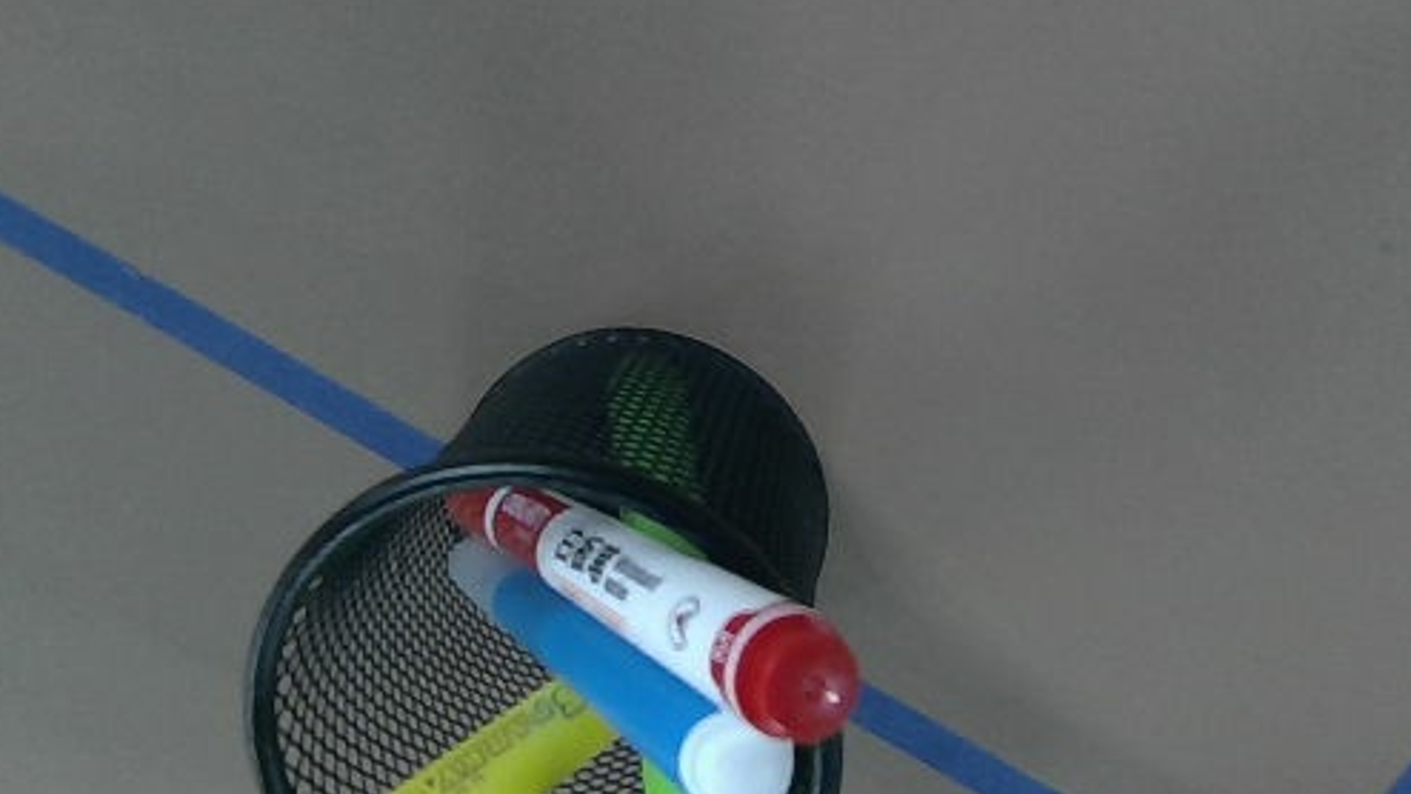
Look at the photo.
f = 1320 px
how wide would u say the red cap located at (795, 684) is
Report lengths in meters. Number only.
0.016
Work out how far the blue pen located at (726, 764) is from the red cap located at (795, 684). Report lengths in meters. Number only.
0.019
